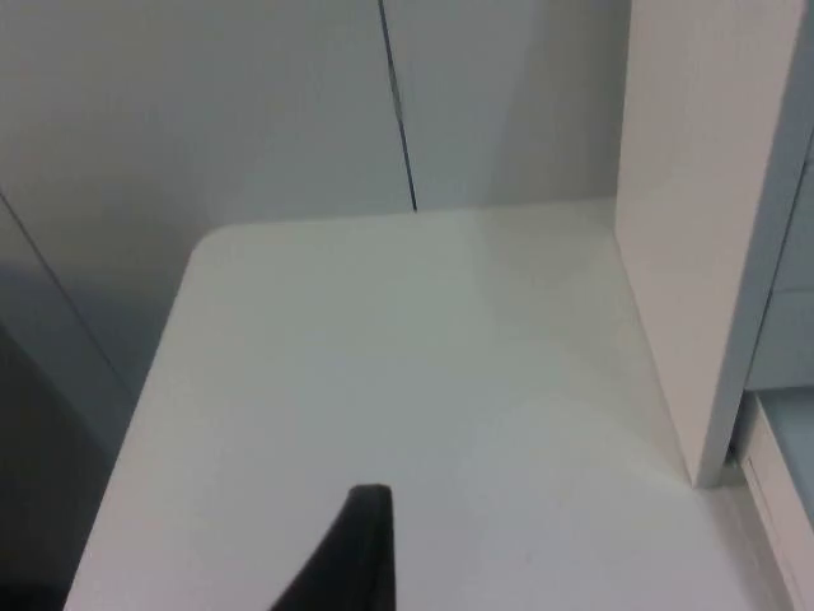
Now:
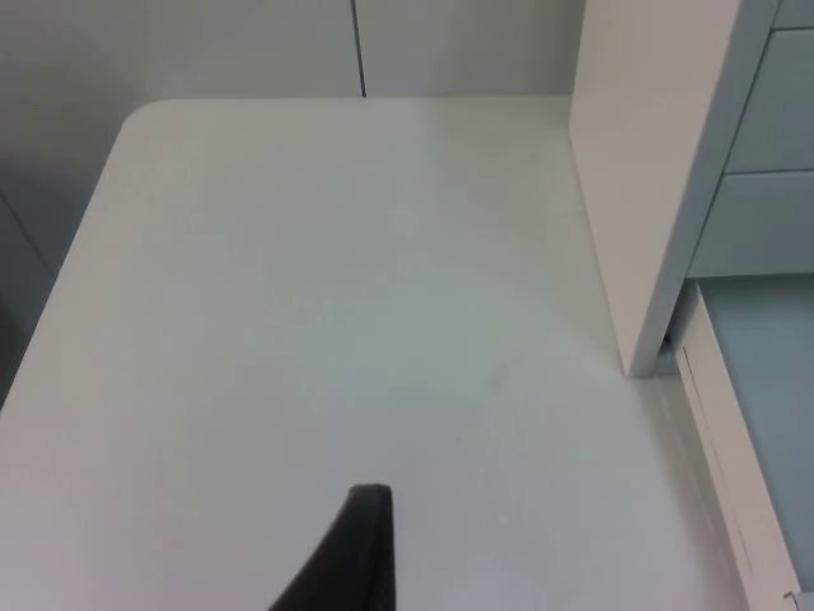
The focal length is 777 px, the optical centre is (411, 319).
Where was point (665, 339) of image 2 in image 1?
[730, 447]
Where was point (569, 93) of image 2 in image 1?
[612, 195]
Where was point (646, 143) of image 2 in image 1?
[693, 259]
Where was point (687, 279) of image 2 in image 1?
[746, 390]
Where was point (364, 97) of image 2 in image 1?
[415, 211]
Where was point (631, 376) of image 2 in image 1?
[698, 486]
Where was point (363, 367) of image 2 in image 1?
[425, 483]
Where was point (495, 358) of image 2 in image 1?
[557, 470]
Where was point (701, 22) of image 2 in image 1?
[735, 156]
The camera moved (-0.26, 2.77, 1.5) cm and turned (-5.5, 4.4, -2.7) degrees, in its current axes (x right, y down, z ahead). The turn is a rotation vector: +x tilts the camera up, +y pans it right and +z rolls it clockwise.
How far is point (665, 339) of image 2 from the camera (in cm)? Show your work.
In image 1: (730, 447)
Lens distortion: small
Without the rotation = (730, 447) rotated by (5.5, -4.4, 2.7) degrees = (655, 382)
Parallax in y = 382 - 339 = 43 px
Pixels from centre = 382 - 319 = 63 px
Depth = (focal length · move down - pixels from centre · move ahead) / parallax = (777 · 2.77 - 63 · 1.5) / 43 = (2152.29 - 94.5) / 43 = 2057.79 / 43 = 47.9 cm
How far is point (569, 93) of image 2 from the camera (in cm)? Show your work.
In image 1: (612, 195)
Lens distortion: small
Without the rotation = (612, 195) rotated by (5.5, -4.4, 2.7) degrees = (560, 128)
Parallax in y = 128 - 93 = 35 px
Pixels from centre = 128 - 319 = -191 px
Depth = (focal length · move down - pixels from centre · move ahead) / parallax = (777 · 2.77 - (-191) · 1.5) / 35 = (2152.29 - (-286.5)) / 35 = 2438.79 / 35 = 69.7 cm
